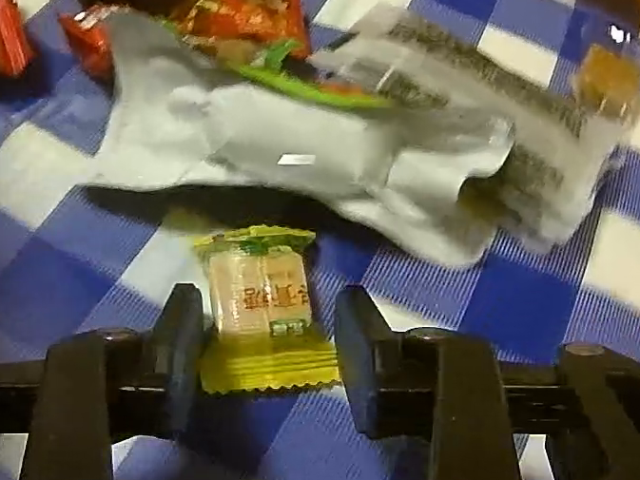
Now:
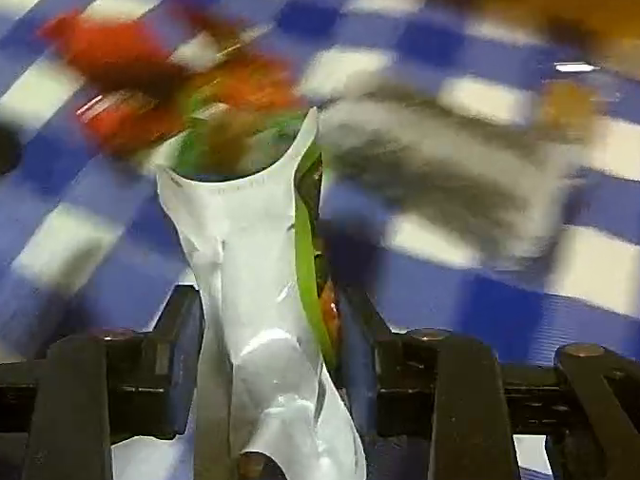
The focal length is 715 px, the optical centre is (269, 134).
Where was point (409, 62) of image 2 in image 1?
[437, 3]
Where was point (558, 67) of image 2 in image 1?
[596, 33]
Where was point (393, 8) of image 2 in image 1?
out of view
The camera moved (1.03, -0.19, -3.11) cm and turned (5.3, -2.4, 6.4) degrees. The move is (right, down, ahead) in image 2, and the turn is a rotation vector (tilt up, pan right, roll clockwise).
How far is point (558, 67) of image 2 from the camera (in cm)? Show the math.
Same point in image 1: (596, 33)
Lens distortion: too large to triangulate
Depth ~ 26.8 cm
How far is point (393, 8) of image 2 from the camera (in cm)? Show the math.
Same point in image 1: out of view, so can't triangulate
Depth ~ 30.0 cm
